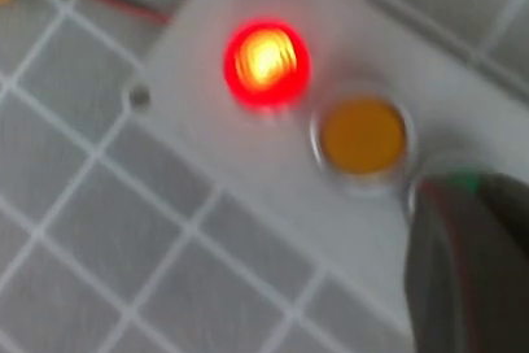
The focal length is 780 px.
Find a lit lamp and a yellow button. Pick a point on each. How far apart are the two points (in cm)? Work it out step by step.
Lit lamp: at (266, 62), depth ~ 23.3 cm
Yellow button: at (362, 134), depth ~ 22.9 cm
Gap in the image plane ~ 3.4 cm
Depth gap = 23.3 - 22.9 = 0.4 cm
Straight-line distance = sqrt(gap in the image plane**2 + depth gap**2) = sqrt(3.4**2 + 0.4**2) = 3.4 cm
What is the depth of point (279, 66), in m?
0.23
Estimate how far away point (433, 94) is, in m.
0.24
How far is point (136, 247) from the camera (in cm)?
31.0
